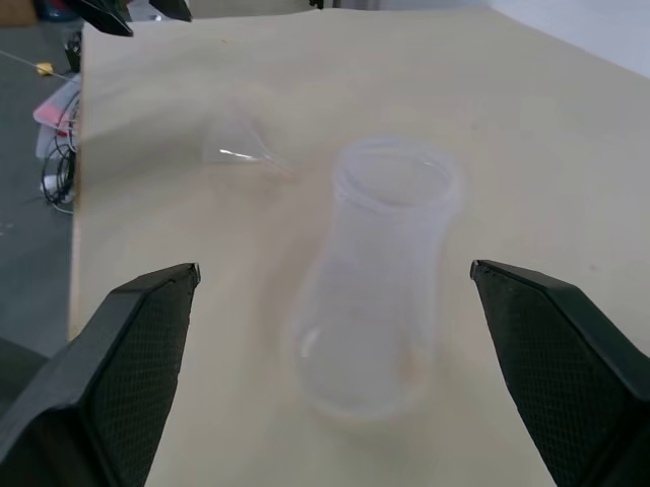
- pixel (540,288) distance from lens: 0.07m
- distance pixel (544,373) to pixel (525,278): 0.02m
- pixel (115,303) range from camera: 0.07m
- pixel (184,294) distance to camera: 0.09m
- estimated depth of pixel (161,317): 0.08m
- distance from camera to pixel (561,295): 0.07m
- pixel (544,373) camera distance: 0.07m
